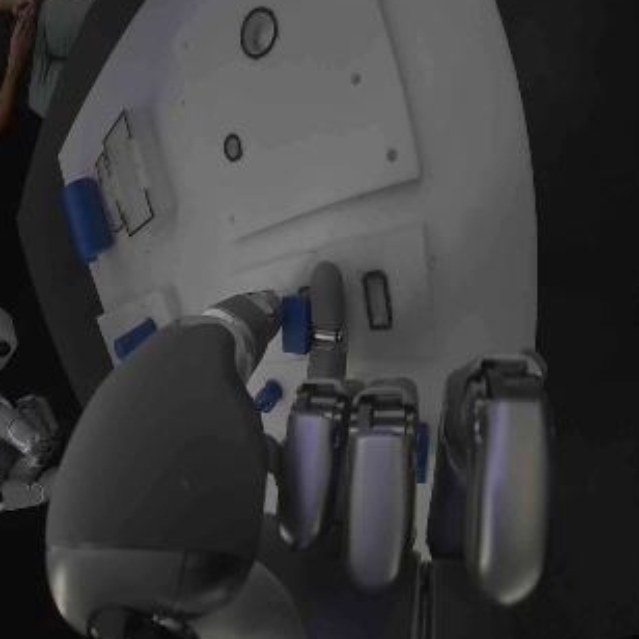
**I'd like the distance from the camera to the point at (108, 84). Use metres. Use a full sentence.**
The point at (108, 84) lies at roughly 0.164 m from the camera.

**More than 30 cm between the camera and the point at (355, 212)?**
No.

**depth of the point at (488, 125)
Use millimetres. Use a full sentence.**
The estimated depth of the point at (488, 125) from the camera is 102 mm.

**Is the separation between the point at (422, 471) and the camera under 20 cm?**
Yes.

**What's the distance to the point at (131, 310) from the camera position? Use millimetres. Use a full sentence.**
Seen from the camera, the point at (131, 310) lies at a depth of 218 mm.

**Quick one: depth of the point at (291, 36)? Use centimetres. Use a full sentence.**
The distance between the lens and the point at (291, 36) is 11.1 cm.

